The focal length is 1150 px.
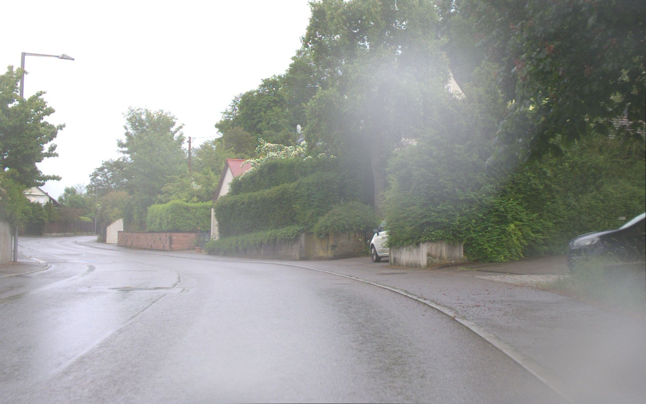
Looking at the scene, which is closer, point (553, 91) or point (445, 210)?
point (553, 91)

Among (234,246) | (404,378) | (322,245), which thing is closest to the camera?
(404,378)

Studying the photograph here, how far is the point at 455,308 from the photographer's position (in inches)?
589

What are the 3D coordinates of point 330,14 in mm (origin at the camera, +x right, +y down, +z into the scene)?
(402, -7848, 49736)

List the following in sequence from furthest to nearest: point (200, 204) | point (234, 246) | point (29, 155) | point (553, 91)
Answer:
point (200, 204), point (234, 246), point (29, 155), point (553, 91)

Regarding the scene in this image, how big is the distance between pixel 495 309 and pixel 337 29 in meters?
35.4

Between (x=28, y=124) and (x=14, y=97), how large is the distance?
4.18 ft

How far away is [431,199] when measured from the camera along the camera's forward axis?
1184 inches

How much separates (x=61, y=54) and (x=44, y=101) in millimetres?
8116

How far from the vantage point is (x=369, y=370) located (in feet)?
31.9

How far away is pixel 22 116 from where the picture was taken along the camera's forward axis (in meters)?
37.2

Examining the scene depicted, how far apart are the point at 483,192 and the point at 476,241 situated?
1290 mm

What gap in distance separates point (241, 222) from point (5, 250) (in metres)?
28.6

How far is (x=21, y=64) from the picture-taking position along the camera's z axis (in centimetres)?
3953

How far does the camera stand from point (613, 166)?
32.7 meters

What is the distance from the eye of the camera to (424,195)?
3079cm

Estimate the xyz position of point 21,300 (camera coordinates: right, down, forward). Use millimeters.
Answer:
(-4232, 1440, 16288)

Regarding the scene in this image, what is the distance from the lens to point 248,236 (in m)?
58.7

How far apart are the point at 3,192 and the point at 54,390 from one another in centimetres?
2294

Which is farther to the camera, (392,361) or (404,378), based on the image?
(392,361)

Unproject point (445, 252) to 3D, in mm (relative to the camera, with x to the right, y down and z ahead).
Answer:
(3240, 1406, 29962)

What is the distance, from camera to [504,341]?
37.8 ft

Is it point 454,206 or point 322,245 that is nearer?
point 454,206
